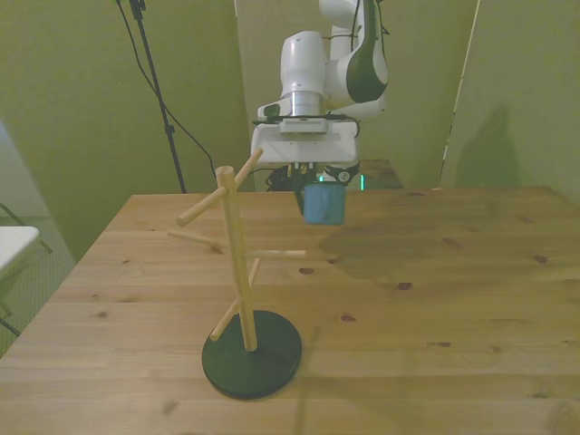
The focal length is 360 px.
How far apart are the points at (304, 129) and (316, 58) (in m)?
0.132
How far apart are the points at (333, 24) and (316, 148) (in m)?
0.336
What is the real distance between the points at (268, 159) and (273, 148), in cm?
3.5
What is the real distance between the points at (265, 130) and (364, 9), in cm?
34.4
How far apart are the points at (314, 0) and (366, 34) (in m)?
0.173
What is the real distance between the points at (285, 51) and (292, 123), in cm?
14.2
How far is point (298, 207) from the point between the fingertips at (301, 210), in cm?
1.4
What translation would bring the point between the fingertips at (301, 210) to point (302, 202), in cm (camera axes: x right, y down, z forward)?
0.1, -1.5, -1.0
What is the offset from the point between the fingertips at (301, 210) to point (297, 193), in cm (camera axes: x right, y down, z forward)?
-0.7, -3.2, -0.9
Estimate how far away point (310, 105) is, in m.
0.653
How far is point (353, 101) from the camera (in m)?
0.715
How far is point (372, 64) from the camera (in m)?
0.685
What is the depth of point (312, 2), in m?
0.802
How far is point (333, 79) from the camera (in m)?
0.710
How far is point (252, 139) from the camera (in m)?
0.671
